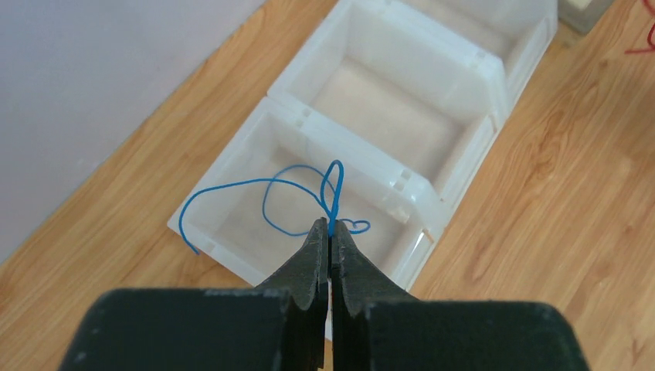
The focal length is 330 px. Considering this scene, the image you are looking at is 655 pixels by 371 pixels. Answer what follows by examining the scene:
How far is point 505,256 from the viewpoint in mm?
317

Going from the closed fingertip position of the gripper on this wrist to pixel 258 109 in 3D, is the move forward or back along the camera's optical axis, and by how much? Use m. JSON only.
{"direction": "forward", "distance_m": 0.105}

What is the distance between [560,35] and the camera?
361mm

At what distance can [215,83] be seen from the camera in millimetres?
343

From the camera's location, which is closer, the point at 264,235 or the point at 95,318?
the point at 95,318

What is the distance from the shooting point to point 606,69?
1.194 feet

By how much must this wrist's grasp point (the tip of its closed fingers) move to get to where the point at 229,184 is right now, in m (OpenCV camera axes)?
(-0.081, -0.021, 0.116)

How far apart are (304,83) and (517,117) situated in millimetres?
226

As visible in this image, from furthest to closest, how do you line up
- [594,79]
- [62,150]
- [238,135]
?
[594,79] > [62,150] > [238,135]

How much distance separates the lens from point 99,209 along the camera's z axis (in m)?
0.31

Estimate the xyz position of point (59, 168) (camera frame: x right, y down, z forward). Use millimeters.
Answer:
(-236, -17, 284)

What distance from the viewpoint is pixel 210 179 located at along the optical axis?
24.2 cm

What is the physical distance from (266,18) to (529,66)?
0.27 meters

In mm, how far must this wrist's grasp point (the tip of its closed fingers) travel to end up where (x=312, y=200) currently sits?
171

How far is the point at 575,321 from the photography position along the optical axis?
307 mm

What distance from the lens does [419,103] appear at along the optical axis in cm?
34.4

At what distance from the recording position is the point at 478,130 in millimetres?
296

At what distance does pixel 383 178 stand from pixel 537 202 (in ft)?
0.61

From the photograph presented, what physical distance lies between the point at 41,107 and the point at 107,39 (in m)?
0.07

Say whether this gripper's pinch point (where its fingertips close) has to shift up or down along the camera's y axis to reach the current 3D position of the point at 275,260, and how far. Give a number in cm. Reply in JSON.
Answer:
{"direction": "down", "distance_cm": 4.8}

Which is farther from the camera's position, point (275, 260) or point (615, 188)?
point (615, 188)

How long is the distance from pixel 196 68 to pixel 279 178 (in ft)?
0.49

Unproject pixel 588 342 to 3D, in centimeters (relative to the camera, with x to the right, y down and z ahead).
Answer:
(23.4, 14.2, 30.3)

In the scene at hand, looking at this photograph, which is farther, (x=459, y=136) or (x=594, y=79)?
(x=594, y=79)

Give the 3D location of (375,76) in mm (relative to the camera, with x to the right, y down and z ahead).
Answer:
(44, -116, 348)

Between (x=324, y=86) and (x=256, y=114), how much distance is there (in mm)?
113

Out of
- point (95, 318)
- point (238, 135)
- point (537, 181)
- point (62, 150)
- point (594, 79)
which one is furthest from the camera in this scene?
point (594, 79)
